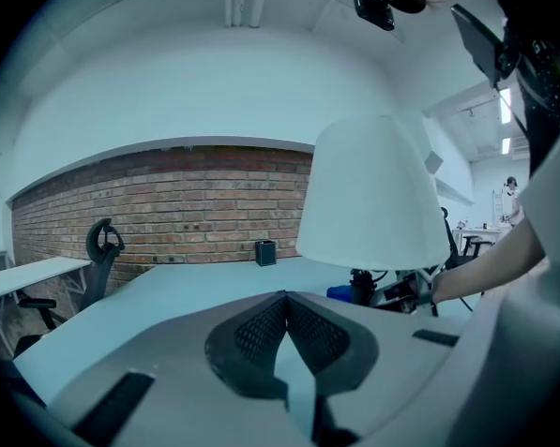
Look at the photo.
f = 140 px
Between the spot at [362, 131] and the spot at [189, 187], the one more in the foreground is the spot at [362, 131].
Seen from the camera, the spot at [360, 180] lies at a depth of twelve centimetres.
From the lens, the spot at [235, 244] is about eighty centimetres away.
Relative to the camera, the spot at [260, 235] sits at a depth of eighty-three centimetres.
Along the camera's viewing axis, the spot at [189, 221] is seventy-three centimetres out.
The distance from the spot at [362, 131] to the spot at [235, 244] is seventy-nine centimetres.
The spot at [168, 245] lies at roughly seventy centimetres from the camera.
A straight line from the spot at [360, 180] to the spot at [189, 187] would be eighty-seven centimetres long.
